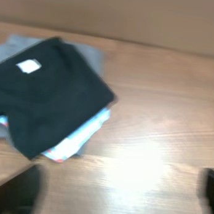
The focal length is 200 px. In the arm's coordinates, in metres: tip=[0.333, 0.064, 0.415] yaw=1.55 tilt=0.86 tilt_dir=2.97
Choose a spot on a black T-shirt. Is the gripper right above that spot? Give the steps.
Black T-shirt: pixel (43, 93)
Spot straight below the gripper: (93, 183)
Offset right in the picture: about -0.113 m
Offset up in the picture: about 0.165 m
Picture right, in the arm's axes = (cos(yaw), sin(yaw)) = (cos(1.55), sin(1.55)) = (0.021, 1.000)
Picture up, in the arm's axes = (-sin(yaw), cos(yaw)) = (-1.000, 0.021)
Move = offset right * picture right + offset up * picture up = -0.113 * (0.021, 1.000) + 0.165 * (-1.000, 0.021) = (-0.167, -0.110) m
Goal = tip + move = (0.333, 0.064) + (-0.167, -0.110) = (0.166, -0.046) m
Length of the move = sqrt((-0.167)^2 + (-0.110)^2) = 0.200 m
Lined up (within 0.02 m)? 0.200 >= 0.02, so no
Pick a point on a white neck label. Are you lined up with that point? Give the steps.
White neck label: pixel (29, 66)
Spot straight below the gripper: (93, 183)
Offset right in the picture: about -0.149 m
Offset up in the picture: about 0.218 m
Picture right, in the arm's axes = (cos(yaw), sin(yaw)) = (cos(1.55), sin(1.55)) = (0.021, 1.000)
Picture up, in the arm's axes = (-sin(yaw), cos(yaw)) = (-1.000, 0.021)
Move = offset right * picture right + offset up * picture up = -0.149 * (0.021, 1.000) + 0.218 * (-1.000, 0.021) = (-0.221, -0.144) m
Goal = tip + move = (0.333, 0.064) + (-0.221, -0.144) = (0.112, -0.080) m
Length of the move = sqrt((-0.221)^2 + (-0.144)^2) = 0.264 m
Lined up (within 0.02 m)? 0.264 >= 0.02, so no
